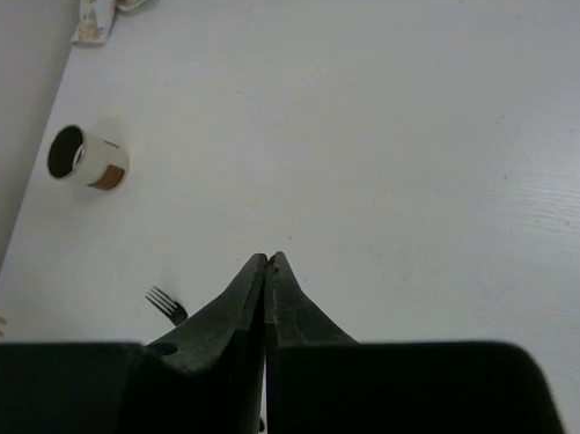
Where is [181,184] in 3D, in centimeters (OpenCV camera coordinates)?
(-14.2, -4.2, 59.5)

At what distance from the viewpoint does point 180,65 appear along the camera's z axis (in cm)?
64.2

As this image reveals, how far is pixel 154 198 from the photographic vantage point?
614mm

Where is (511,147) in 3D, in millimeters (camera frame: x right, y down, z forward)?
(200, -63, 412)

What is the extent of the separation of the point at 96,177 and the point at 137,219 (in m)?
0.078

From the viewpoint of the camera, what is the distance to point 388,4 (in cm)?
50.2

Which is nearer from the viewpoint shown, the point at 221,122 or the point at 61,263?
the point at 221,122

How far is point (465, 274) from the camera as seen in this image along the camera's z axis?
16.15 inches

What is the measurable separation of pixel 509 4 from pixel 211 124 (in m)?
0.363

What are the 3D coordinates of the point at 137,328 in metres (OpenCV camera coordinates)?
(-0.195, 0.142, 0.585)

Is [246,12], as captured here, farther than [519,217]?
Yes

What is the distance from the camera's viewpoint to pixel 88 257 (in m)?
0.655

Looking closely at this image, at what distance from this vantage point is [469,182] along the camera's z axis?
0.423 m

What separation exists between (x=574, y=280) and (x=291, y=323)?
366mm

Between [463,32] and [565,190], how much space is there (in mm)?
186

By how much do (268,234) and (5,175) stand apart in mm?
528

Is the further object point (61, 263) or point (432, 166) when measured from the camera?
point (61, 263)

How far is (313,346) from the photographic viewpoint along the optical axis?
34mm

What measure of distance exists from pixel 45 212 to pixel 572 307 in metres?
0.716

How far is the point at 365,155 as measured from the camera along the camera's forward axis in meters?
0.479

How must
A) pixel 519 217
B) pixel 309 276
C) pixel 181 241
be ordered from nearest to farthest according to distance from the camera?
pixel 519 217, pixel 309 276, pixel 181 241

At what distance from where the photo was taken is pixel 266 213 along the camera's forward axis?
0.523 m

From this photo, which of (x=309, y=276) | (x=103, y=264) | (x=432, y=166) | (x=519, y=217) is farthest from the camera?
(x=103, y=264)
